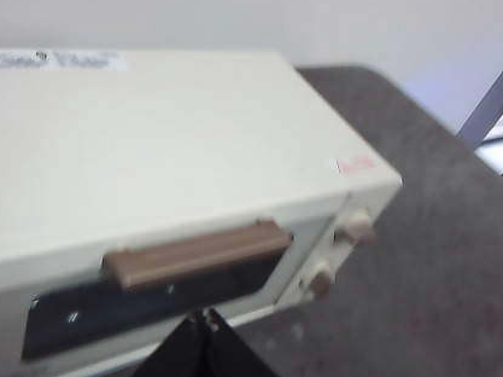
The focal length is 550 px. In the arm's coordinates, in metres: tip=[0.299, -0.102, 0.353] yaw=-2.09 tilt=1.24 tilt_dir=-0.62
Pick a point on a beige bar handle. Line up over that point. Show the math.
Beige bar handle: at (198, 254)
Going straight down, the gripper lands: below the image
Offset right in the image: about 0.036 m
Offset up in the image: about 0.183 m
Image right, in the arm's axes = (cos(yaw), sin(yaw)) = (cos(-2.09), sin(-2.09)) = (-0.496, -0.868)
Image up, in the arm's axes = (-sin(yaw), cos(yaw)) = (0.868, -0.496)
Move = offset right * image right + offset up * image up = 0.036 * (-0.496, -0.868) + 0.183 * (0.868, -0.496) = (0.141, -0.122) m
New position = tip + move = (0.299, -0.102) + (0.141, -0.122) = (0.440, -0.224) m
Distance to move = sqrt(0.141^2 + (-0.122)^2) = 0.186 m
Lined up already (within 0.02 m)? 0.186 >= 0.02, so no
